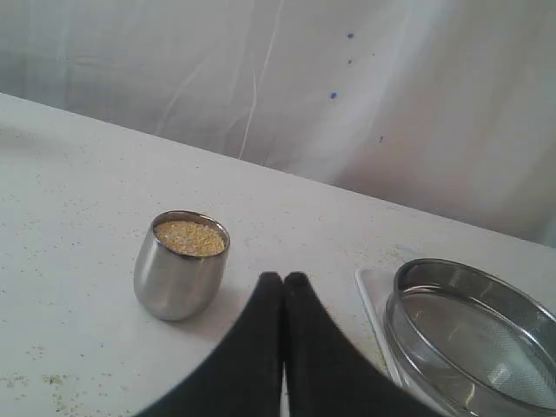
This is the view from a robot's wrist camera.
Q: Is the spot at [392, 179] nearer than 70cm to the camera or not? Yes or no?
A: No
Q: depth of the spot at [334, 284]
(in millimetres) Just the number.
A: 502
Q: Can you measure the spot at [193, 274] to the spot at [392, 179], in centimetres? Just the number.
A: 59.6
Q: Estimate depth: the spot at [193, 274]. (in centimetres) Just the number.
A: 33.2
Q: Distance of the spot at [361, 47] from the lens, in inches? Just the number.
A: 29.1
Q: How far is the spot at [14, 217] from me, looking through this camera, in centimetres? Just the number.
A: 42.0
